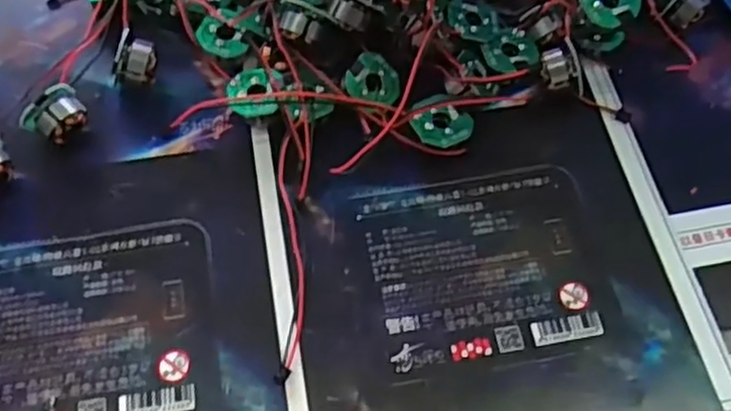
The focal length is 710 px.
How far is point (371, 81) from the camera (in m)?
0.250
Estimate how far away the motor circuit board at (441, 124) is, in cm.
24.4
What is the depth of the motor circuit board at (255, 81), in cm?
24.8
